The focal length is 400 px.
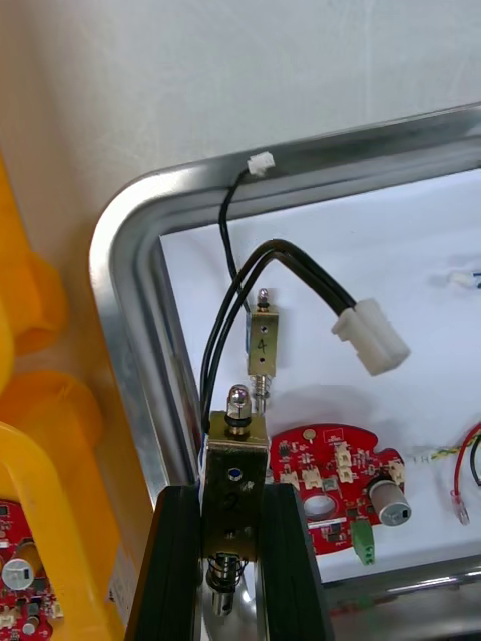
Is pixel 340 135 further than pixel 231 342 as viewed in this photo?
No

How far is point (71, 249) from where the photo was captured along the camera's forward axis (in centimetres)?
18.7

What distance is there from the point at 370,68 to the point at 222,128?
7.0 centimetres

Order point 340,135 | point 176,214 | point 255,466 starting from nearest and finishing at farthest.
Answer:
point 255,466 → point 340,135 → point 176,214

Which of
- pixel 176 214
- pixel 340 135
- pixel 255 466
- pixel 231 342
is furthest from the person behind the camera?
pixel 231 342

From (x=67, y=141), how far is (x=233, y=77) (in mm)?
80

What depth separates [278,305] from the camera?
7.49 inches

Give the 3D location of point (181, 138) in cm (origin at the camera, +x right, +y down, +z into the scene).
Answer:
(-2.2, -7.8, 17.8)

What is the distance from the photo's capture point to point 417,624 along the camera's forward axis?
204 millimetres

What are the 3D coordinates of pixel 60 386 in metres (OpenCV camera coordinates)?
(-0.082, 0.036, 0.188)

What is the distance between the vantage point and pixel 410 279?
189 millimetres

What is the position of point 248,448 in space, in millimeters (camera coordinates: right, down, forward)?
(4, 30, 87)

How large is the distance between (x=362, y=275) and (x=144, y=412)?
4.66 inches

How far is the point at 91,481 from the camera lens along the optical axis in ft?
0.613

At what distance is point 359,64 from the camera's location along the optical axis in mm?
173

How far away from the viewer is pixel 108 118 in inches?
6.90

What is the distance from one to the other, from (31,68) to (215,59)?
0.081 meters

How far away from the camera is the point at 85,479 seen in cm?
17.7

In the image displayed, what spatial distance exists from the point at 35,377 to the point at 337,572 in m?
0.200

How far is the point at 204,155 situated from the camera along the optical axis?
17.9 centimetres

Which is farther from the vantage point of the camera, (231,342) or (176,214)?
(231,342)

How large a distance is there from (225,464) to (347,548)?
17.7 centimetres

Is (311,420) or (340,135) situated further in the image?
(311,420)
